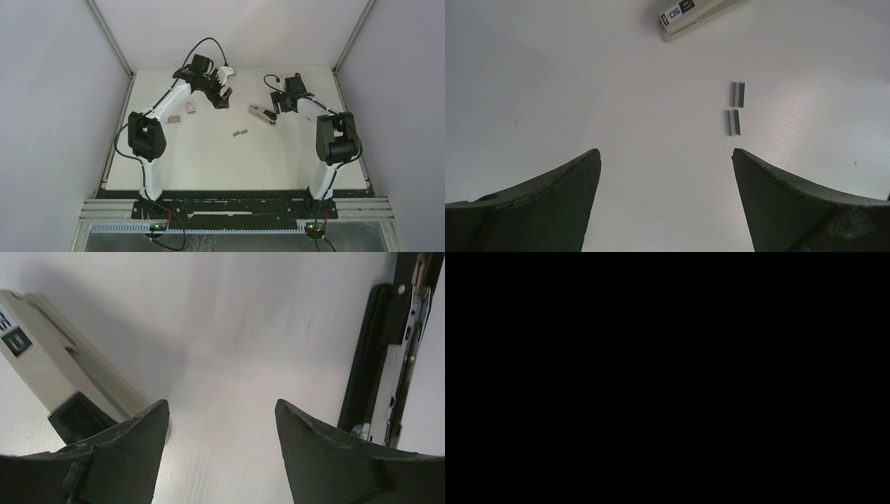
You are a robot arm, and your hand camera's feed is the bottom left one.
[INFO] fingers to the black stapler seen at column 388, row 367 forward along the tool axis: 4.2 cm
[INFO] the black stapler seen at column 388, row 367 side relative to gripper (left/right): right
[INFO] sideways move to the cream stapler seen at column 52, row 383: 9.9 cm to the left
